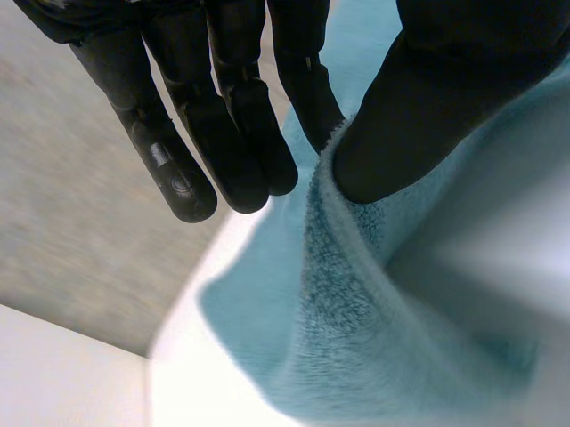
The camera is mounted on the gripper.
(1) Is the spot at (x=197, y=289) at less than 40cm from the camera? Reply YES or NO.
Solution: NO
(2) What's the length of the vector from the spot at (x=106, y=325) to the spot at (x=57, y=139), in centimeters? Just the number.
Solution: 32.5
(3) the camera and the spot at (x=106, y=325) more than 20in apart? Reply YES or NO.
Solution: YES
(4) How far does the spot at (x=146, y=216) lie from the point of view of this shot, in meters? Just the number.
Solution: 0.614
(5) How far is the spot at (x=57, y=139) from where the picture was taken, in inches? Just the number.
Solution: 21.6
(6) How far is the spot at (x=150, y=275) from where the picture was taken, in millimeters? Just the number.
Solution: 630
